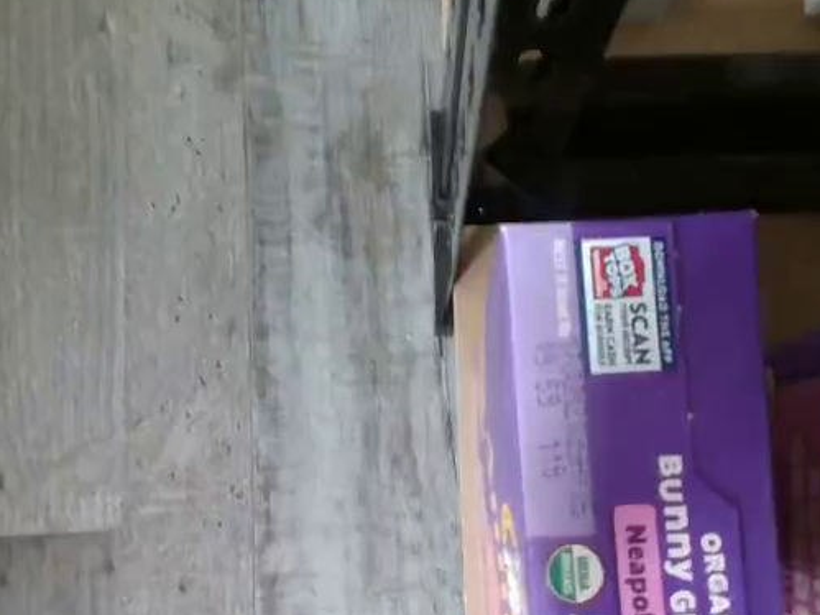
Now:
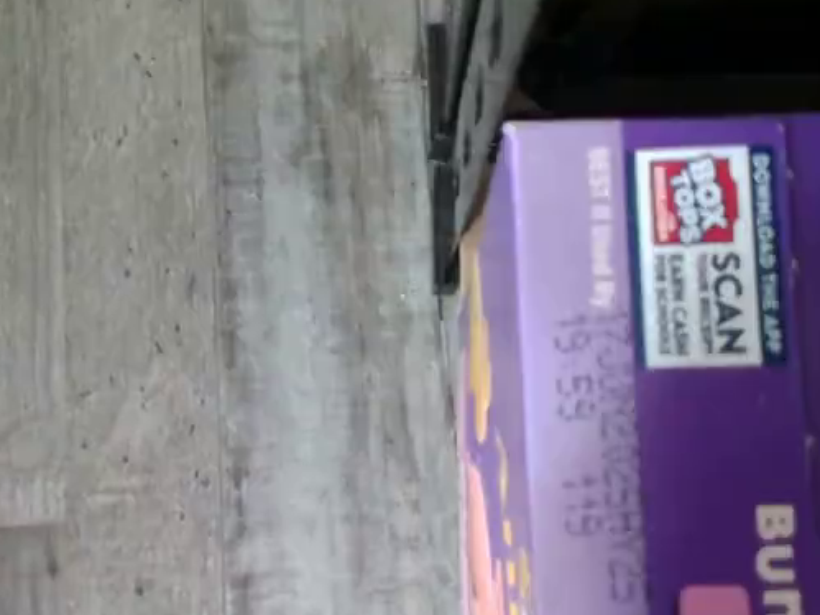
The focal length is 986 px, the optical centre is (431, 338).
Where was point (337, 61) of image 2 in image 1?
[355, 141]
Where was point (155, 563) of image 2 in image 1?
[195, 564]
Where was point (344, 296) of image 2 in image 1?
[359, 337]
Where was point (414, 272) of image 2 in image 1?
[419, 316]
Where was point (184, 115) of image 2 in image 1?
[227, 186]
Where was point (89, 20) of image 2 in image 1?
[149, 108]
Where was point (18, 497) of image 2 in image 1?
[82, 508]
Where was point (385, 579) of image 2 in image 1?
[391, 579]
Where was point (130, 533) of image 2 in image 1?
[175, 538]
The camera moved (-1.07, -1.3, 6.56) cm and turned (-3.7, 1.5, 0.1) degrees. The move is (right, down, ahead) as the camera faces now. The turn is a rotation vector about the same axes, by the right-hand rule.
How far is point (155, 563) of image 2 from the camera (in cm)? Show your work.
Match in image 1: (195, 564)
Lens distortion: small
Corrected for the turn = (195, 564) rotated by (3.7, -1.5, -0.1) degrees = (171, 500)
Parallax in y = 500 - 563 = -63 px
Pixels from centre = 500 - 338 = 162 px
Depth = (focal length * move down - pixels from centre * move ahead) / parallax = (986 * (-1.3) - 162 * 6.56) / (-63) = (-1281.8 - 1062.72) / (-63) = -2344.52 / (-63) = 37.2 cm
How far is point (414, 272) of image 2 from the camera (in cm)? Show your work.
Match in image 1: (419, 316)
Lens distortion: small
Corrected for the turn = (419, 316) rotated by (3.7, -1.5, -0.1) degrees = (393, 252)
Parallax in x = 393 - 414 = -21 px
Pixels from centre = 393 - 431 = -38 px
Depth = (focal length * move right - pixels from centre * move ahead) / parallax = (986 * (-1.07) - (-38) * 6.56) / (-21) = (-1055.02 - (-249.28)) / (-21) = -805.74 / (-21) = 38.4 cm
